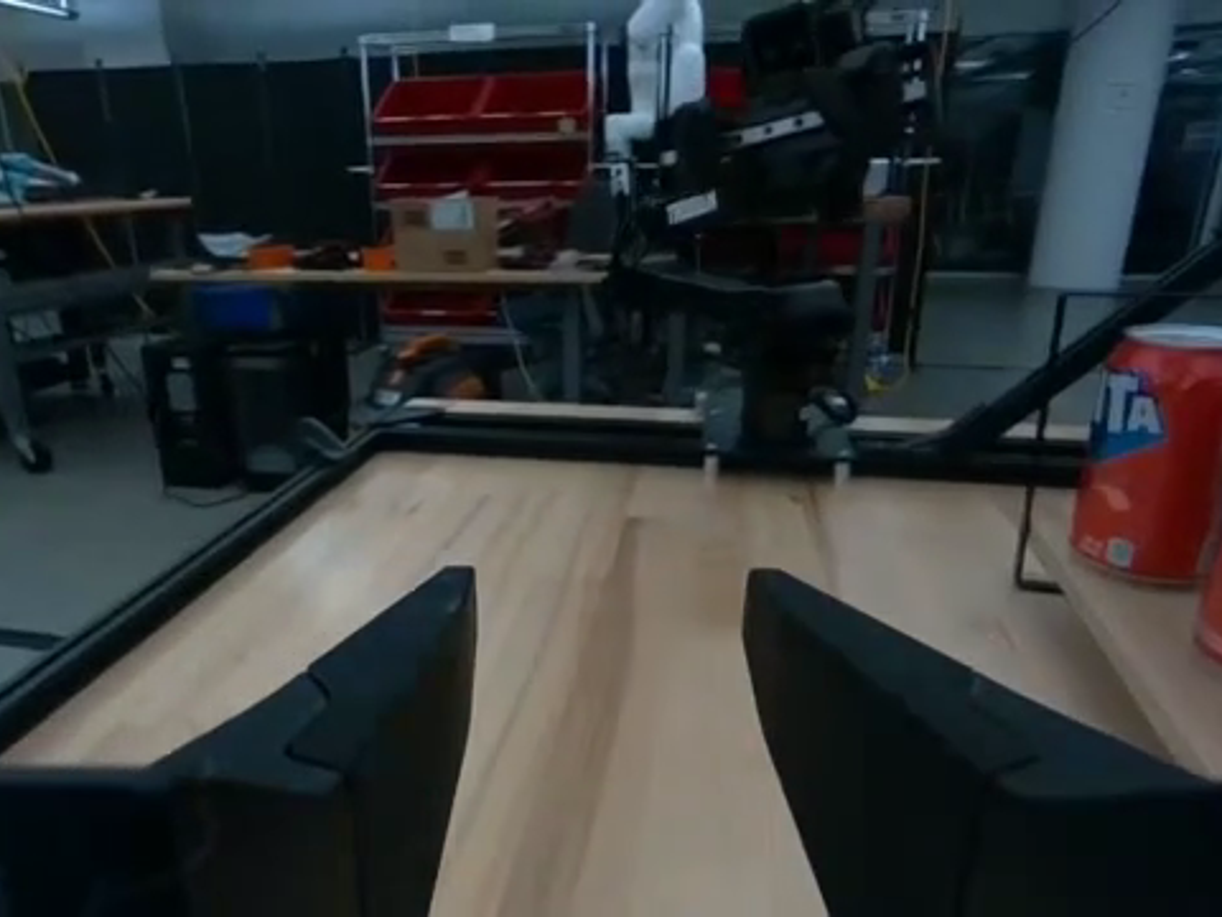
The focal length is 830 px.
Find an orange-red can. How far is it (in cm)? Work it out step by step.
Pixel: (1185, 370)
Endpoints: (1139, 578), (1199, 327)
Span in the image = √((1199 - 1139)² + (578 - 327)²) = 258 px
Physical span ≈ 12.4 cm
Depth = focal length · physical span / span in the image = 830 · 12.4 / 258 = 39.9 cm
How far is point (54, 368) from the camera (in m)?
3.80
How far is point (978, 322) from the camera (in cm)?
438.6
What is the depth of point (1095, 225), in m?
4.29
